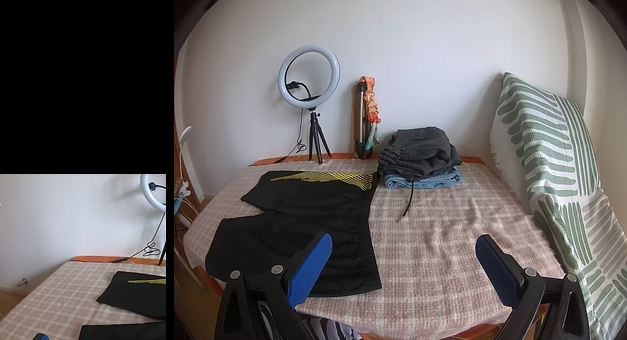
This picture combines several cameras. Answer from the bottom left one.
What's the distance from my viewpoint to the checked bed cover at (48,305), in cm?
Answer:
51.6 cm
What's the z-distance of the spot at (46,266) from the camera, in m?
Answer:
1.077 m
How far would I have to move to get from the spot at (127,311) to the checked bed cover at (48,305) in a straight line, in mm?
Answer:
250 mm
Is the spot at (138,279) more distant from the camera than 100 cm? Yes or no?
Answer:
no
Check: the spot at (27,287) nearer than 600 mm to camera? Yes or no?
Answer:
no
